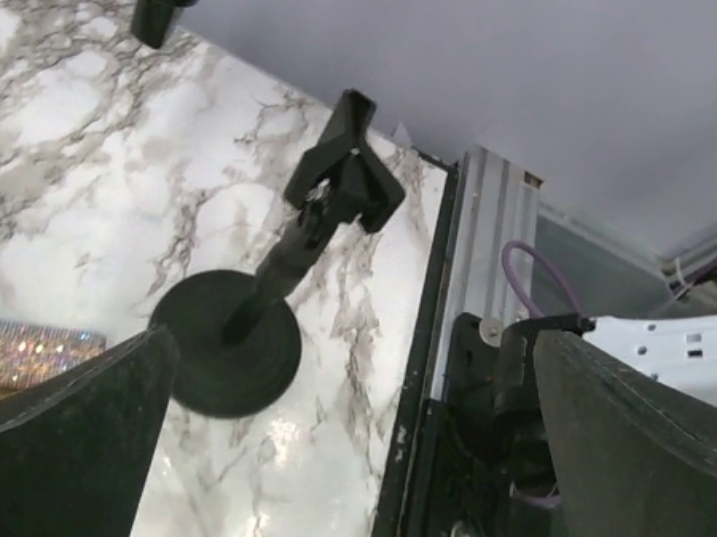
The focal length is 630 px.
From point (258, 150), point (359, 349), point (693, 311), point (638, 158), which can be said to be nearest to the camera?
point (359, 349)

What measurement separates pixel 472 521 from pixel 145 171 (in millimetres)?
370

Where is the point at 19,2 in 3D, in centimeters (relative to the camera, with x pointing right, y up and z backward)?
(-27.3, 21.5, -51.0)

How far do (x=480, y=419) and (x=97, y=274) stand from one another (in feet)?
0.975

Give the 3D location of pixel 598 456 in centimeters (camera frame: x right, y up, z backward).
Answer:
(4.2, -3.3, -10.6)

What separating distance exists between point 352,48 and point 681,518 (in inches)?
22.88

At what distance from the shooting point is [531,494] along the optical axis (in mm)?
497

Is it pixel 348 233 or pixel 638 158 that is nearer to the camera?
pixel 348 233

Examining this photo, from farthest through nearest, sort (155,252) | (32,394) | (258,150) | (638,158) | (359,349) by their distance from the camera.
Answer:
(638,158) > (258,150) > (359,349) > (155,252) > (32,394)

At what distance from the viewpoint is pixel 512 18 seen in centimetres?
54.3

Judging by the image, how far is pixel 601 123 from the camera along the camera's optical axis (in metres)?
0.611

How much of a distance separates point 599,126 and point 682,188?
12.6 cm

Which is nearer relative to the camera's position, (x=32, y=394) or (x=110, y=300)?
(x=32, y=394)

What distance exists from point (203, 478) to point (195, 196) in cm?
21.6

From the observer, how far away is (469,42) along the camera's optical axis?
57.0 centimetres

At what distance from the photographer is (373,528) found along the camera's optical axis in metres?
0.446

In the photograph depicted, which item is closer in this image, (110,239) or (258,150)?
(110,239)

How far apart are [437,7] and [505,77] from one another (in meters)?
0.096

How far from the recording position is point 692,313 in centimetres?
71.6

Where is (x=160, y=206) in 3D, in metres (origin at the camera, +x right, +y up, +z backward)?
(-0.152, 0.048, -0.485)

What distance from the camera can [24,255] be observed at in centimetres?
42.6

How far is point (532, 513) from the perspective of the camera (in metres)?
0.503

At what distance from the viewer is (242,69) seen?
583mm
